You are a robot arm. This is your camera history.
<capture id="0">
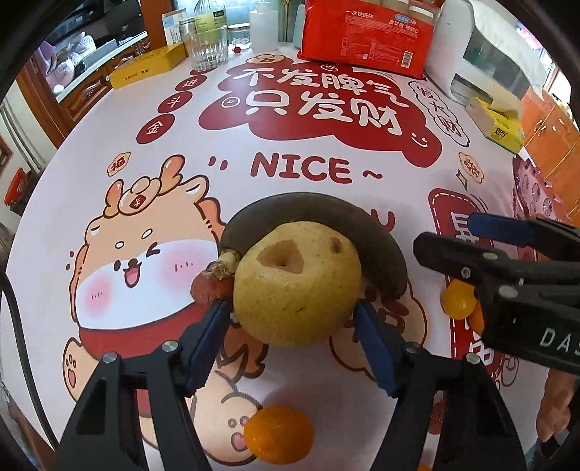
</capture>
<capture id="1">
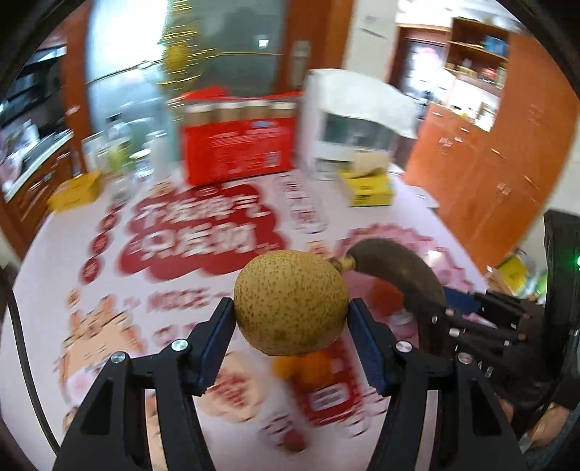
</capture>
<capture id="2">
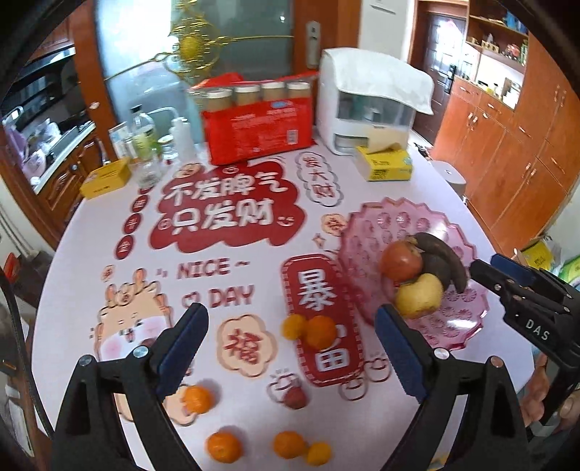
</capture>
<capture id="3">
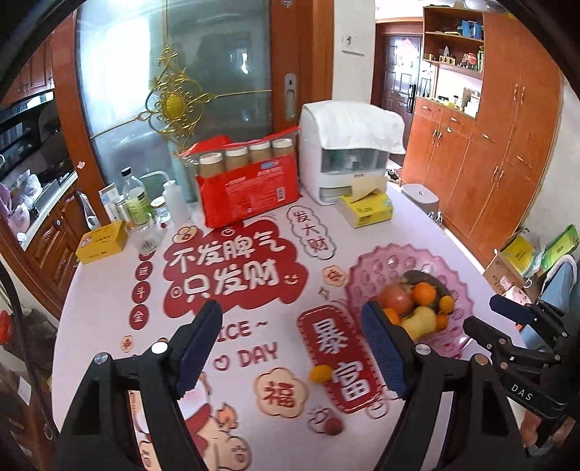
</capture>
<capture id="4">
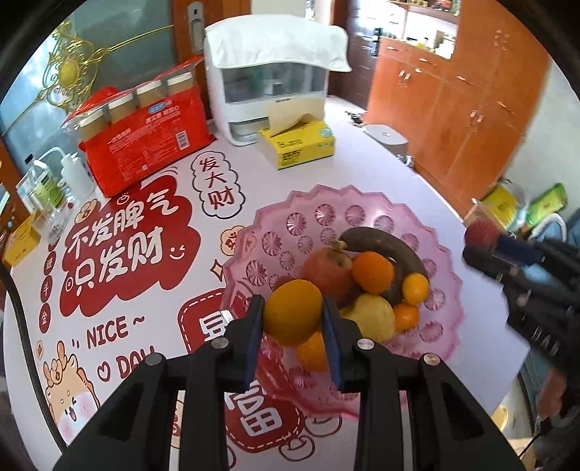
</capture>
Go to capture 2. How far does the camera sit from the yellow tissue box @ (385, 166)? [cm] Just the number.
46.7
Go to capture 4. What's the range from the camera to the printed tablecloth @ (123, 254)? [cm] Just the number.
30.0
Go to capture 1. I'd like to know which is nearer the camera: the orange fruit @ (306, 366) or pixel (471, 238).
orange fruit @ (306, 366)
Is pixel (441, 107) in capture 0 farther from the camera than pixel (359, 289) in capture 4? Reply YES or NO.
YES
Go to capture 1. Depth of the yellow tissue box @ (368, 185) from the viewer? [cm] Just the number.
49.2
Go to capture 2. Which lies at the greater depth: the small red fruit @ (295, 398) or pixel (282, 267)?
pixel (282, 267)
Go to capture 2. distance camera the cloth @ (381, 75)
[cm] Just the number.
37.2
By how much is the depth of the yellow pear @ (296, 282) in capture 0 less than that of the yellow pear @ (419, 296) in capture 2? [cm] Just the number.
16.1
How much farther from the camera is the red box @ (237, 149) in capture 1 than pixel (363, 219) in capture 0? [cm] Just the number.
32.5
